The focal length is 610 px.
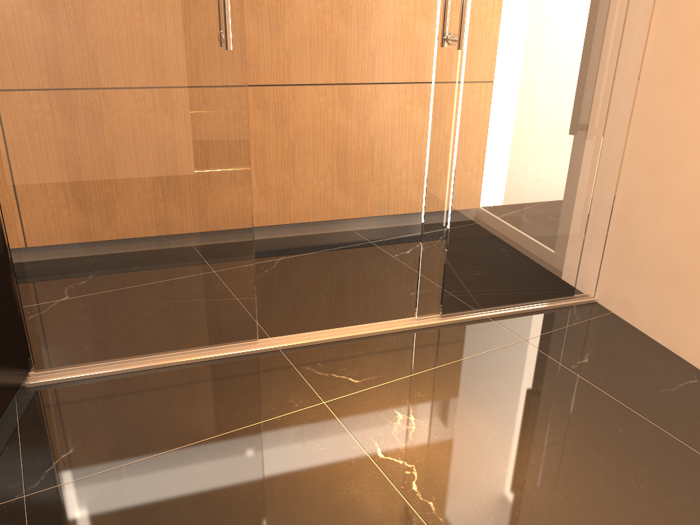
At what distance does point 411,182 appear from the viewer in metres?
3.90

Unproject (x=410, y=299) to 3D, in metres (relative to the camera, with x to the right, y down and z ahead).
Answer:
(0.31, 0.19, 3.06)

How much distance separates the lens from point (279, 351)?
258 centimetres

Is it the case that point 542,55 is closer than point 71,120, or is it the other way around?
point 71,120

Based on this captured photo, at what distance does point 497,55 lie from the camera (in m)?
2.40

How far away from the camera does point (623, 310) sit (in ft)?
9.56

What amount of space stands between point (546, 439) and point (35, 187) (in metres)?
1.96

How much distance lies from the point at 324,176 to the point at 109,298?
171cm

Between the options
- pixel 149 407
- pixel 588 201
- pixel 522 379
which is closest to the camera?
pixel 149 407

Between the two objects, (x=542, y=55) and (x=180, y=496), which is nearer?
(x=180, y=496)

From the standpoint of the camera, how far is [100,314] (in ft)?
7.63

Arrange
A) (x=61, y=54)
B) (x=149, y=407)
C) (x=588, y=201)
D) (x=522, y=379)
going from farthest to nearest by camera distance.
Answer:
(x=588, y=201) > (x=522, y=379) > (x=149, y=407) > (x=61, y=54)

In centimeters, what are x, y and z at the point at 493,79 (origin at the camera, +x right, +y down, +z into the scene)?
(58, -73, 244)

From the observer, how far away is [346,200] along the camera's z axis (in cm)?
380

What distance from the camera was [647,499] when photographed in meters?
1.85

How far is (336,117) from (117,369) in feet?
6.34

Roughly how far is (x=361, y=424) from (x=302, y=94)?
204 cm

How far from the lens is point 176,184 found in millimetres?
2229

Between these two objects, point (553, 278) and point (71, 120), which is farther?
point (553, 278)

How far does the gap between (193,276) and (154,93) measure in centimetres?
71

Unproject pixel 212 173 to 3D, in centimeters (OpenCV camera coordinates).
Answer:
(-51, -33, 226)

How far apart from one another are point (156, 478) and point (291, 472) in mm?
417

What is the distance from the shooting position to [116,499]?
180cm
